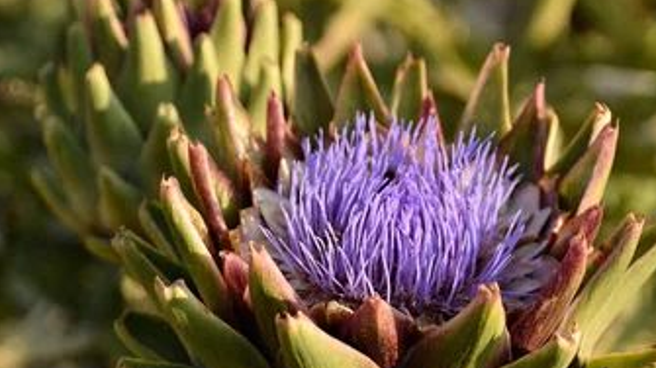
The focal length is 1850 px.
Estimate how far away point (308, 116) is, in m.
0.448
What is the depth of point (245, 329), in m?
0.394
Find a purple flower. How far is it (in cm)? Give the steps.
Pixel: (402, 220)
Edges: (263, 210), (525, 231)
Size in the image = sqrt((525 - 263)^2 + (231 - 210)^2) = 263 px
Actual size ≈ 5.8 cm
Distance = focal length * actual size / size in the image = 1850 * 5.8 / 263 = 40.8 cm
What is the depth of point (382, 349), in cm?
37.8
